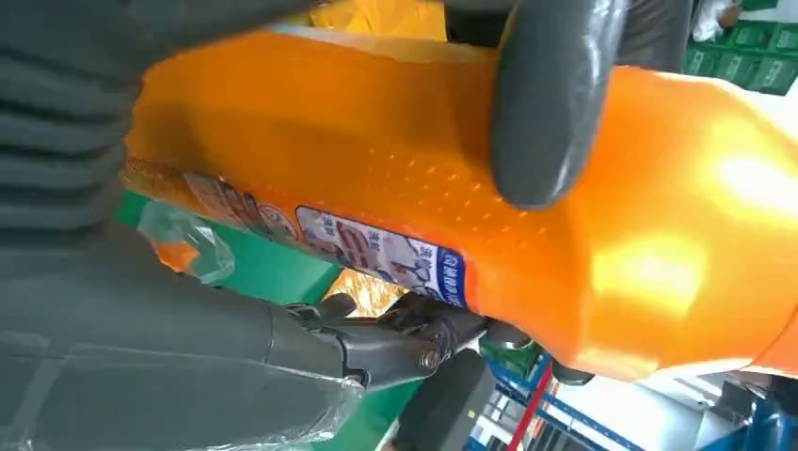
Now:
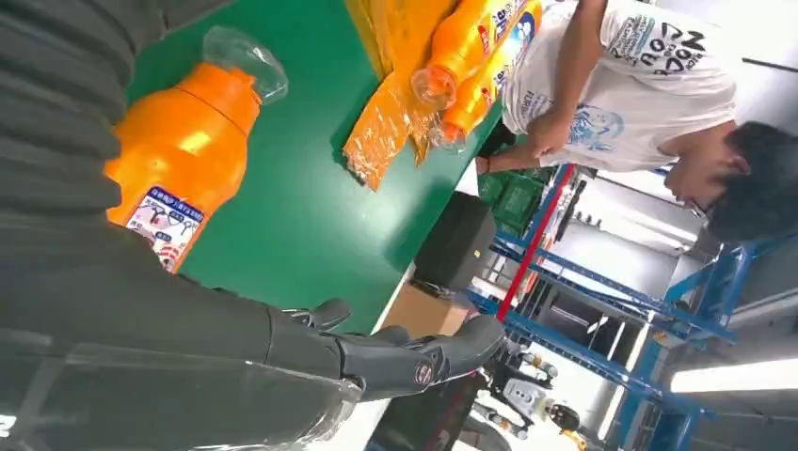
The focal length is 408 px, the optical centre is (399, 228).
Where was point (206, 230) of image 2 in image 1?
hidden
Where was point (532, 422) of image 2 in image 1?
out of view
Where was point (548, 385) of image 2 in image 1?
out of view
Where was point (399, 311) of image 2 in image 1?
out of view
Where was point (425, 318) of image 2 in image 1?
out of view
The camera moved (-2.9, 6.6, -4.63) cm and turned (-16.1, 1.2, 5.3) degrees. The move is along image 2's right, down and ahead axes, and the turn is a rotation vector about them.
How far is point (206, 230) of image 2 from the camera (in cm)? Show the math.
In image 1: hidden, so can't triangulate
Depth ≈ 34.9 cm
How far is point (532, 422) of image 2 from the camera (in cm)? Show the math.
In image 1: out of view, so can't triangulate
Depth ≈ 302.2 cm
